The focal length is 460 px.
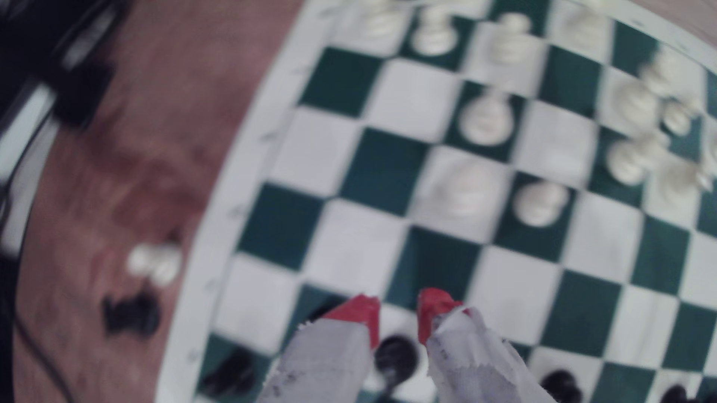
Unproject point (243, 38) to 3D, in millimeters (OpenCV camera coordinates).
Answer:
(-76, -98, 237)

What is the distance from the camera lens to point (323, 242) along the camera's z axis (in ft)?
0.69

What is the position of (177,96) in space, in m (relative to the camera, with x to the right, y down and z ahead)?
(-0.114, -0.066, 0.235)

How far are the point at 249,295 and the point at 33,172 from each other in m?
0.22

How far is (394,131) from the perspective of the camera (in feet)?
0.71

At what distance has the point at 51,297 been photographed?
22.3 centimetres

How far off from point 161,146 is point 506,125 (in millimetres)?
182

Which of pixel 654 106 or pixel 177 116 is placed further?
pixel 177 116

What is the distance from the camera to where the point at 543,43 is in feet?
0.71

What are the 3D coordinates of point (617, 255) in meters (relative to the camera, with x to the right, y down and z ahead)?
(0.114, 0.021, 0.191)

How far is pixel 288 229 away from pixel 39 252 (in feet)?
0.64

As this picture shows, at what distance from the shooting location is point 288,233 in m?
0.21

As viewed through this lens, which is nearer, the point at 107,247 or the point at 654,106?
the point at 654,106

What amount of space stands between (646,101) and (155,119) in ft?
0.88

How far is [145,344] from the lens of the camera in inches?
8.25

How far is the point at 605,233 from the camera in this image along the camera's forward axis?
194mm

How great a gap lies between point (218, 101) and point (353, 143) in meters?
0.08

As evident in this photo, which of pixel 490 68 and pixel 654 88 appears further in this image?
pixel 490 68

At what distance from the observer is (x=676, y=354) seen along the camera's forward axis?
0.17 m

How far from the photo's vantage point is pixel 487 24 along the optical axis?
0.22m

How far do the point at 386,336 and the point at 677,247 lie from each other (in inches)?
6.10
